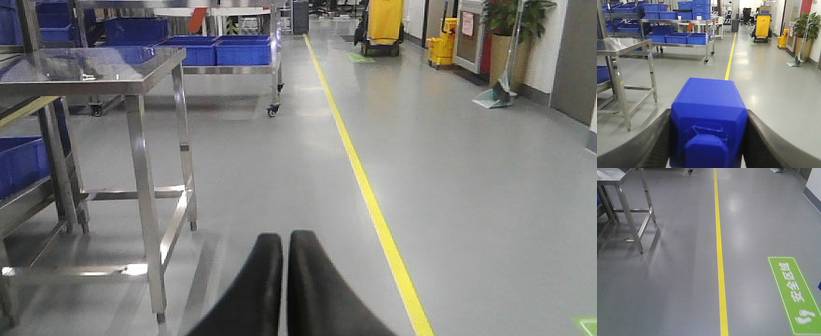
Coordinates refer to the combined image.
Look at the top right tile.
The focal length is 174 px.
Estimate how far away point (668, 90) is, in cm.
247.0
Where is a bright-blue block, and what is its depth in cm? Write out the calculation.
Position in the image: (709, 115)
Edges: (671, 122), (746, 124)
Size in pixels = √((746 - 671)² + (124 - 122)²) = 75 px
Physical size ≈ 4.4 cm
Distance from the camera = focal length · physical size / size in pixels = 174 · 4.4 / 75 = 10.2 cm
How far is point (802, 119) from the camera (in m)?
1.86
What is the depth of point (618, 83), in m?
1.45
